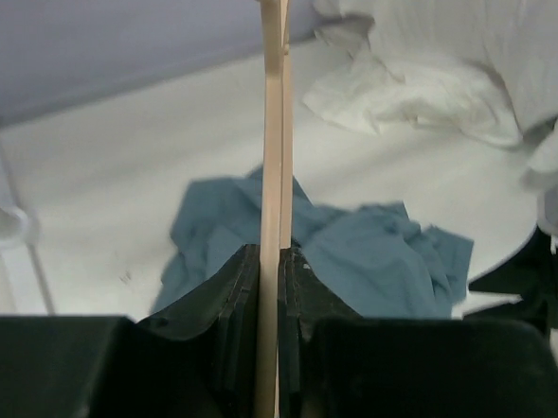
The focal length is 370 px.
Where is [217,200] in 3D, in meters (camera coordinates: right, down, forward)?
(-0.088, -0.013, 0.533)

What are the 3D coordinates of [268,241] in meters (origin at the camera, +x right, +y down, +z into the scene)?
(-0.004, 0.011, 0.127)

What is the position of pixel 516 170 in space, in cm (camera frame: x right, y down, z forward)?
(43.7, -7.1, 66.9)

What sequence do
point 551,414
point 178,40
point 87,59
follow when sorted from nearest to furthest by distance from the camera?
point 551,414, point 87,59, point 178,40

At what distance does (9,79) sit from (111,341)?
640mm

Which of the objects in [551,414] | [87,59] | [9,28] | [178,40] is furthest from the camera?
[178,40]

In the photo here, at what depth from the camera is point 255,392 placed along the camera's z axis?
103mm

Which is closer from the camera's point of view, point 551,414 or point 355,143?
point 551,414

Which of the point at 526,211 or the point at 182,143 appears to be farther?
the point at 526,211

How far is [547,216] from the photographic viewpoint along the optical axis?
29.3 cm

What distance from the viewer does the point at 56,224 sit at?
0.50 m

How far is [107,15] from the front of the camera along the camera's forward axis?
513 millimetres

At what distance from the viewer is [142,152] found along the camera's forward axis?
1.863 ft

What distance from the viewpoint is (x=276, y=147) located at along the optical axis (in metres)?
0.14

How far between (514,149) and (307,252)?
49.0cm

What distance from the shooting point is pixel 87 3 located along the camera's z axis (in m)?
0.49

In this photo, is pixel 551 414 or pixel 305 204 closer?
pixel 551 414

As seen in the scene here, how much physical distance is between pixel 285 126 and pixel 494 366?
0.12m

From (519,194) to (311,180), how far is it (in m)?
0.38

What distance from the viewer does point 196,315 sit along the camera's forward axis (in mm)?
78

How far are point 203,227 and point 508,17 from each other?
534mm

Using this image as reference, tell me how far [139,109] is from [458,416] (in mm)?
644

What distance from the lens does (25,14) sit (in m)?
0.46
